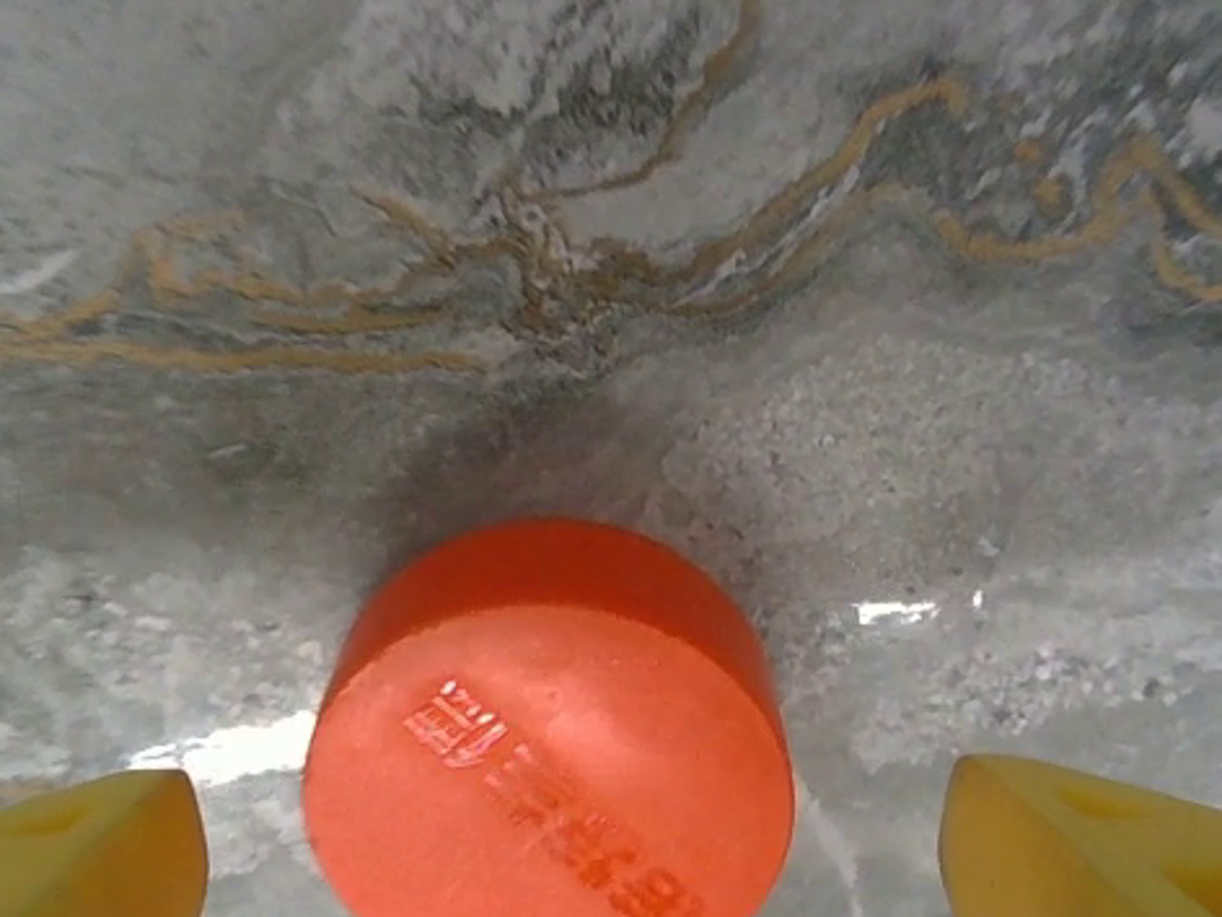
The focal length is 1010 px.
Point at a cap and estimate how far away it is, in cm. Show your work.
Pixel: (547, 760)
Opposite edges: (309, 757), (788, 757)
Apparent size = 788 - 309 = 479 px
Real size ≈ 4.8 cm
Depth = focal length * real size / apparent size = 1010 * 4.8 / 479 = 10.1 cm
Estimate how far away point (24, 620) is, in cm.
11.8
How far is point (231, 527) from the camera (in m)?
0.113
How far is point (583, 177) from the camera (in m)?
0.099
